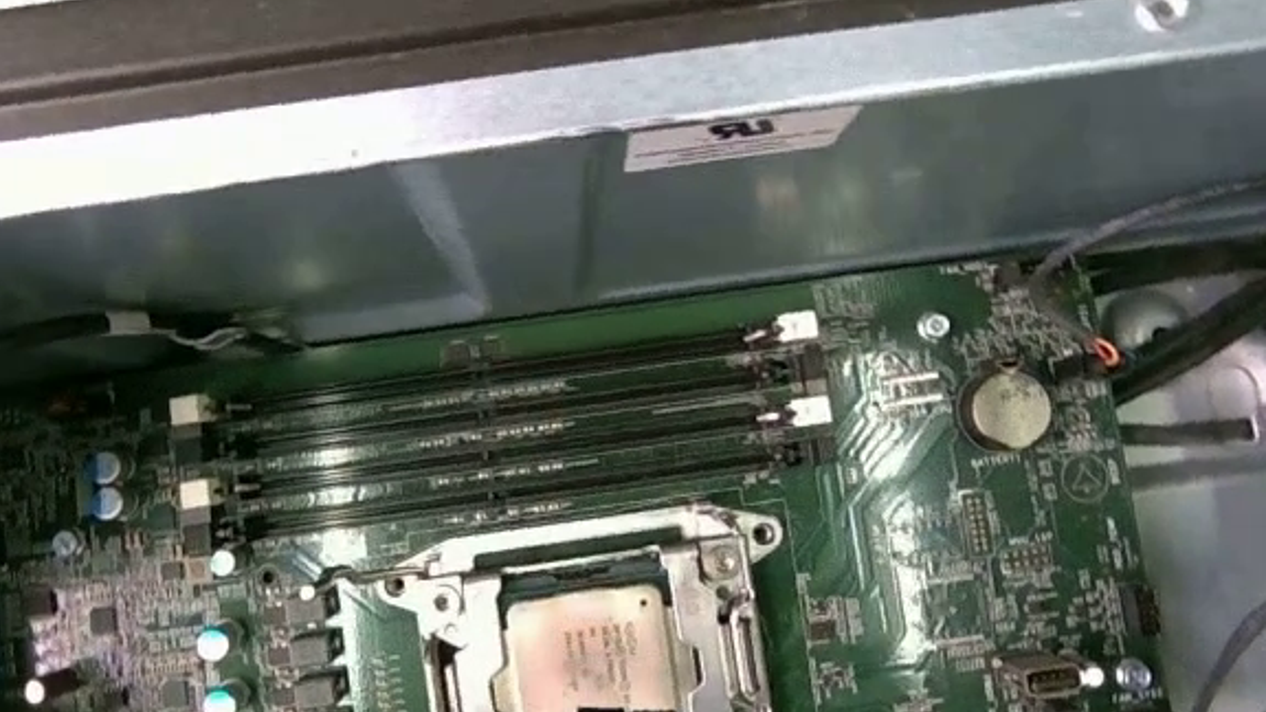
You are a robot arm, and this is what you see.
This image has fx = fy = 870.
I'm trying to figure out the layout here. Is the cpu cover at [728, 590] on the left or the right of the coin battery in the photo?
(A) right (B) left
(B)

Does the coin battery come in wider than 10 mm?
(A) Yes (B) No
(A)

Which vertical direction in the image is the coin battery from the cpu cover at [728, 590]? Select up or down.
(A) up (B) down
(A)

